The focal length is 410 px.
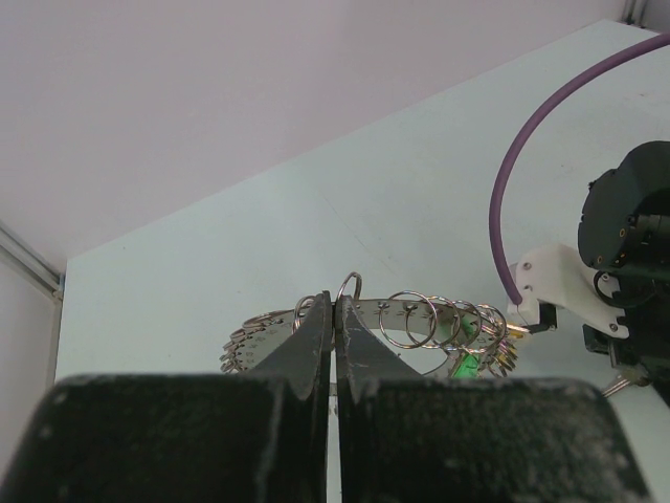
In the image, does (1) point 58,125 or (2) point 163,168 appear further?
(2) point 163,168

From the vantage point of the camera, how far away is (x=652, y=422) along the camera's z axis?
33.0 centimetres

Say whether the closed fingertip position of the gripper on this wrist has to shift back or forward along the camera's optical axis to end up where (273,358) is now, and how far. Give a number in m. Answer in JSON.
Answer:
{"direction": "back", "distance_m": 0.060}

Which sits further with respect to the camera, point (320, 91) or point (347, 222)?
point (320, 91)

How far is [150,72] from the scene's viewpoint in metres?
0.56

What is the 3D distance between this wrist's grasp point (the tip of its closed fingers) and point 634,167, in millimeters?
169

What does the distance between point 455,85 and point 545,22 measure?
20.5cm

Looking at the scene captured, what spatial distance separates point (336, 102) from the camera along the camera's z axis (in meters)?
0.70

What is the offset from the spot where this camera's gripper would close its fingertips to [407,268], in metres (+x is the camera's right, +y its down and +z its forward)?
(0.087, 0.000, 0.351)

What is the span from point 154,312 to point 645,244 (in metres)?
0.53

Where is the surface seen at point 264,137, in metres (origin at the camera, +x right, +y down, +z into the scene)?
(-0.125, -0.197, 0.688)

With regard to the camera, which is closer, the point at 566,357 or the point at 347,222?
the point at 566,357

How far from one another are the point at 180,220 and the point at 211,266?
14.0cm

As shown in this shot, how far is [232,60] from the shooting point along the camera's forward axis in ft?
1.95

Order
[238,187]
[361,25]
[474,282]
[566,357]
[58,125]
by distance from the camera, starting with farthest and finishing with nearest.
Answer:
[238,187], [361,25], [58,125], [474,282], [566,357]

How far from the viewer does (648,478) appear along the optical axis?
30.7 cm

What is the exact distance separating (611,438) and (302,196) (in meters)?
0.62

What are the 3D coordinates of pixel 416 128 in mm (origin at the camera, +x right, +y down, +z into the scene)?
(133, -216, 699)

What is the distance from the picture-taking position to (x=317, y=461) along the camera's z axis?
0.203 ft

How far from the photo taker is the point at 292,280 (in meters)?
0.53

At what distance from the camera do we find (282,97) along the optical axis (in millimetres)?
657

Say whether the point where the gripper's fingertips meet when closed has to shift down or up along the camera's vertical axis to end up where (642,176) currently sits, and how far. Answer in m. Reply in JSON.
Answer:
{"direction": "up", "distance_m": 0.055}

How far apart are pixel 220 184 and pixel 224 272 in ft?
0.70

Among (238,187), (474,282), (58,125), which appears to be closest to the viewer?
(474,282)

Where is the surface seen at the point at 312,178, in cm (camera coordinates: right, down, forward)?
(-4.2, -12.4, 67.0)

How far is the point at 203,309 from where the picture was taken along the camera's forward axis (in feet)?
1.72

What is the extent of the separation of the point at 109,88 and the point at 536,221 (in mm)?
591
